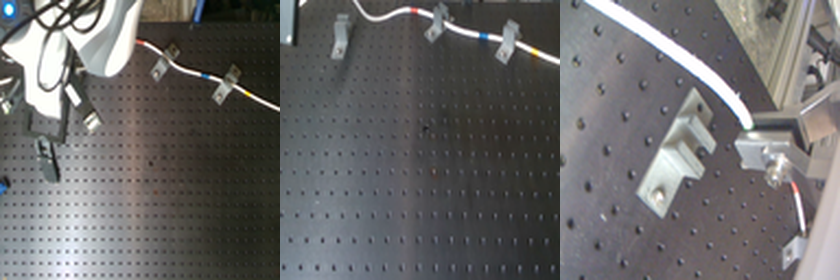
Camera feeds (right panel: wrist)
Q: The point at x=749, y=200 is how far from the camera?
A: The camera is 264mm from the point at x=749, y=200.
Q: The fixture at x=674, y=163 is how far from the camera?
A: The camera is 196mm from the fixture at x=674, y=163.
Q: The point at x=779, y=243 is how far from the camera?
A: The camera is 307mm from the point at x=779, y=243.
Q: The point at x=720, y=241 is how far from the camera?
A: The camera is 238mm from the point at x=720, y=241.
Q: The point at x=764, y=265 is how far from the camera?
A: The camera is 286mm from the point at x=764, y=265.
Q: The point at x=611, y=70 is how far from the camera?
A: The camera is 170mm from the point at x=611, y=70.
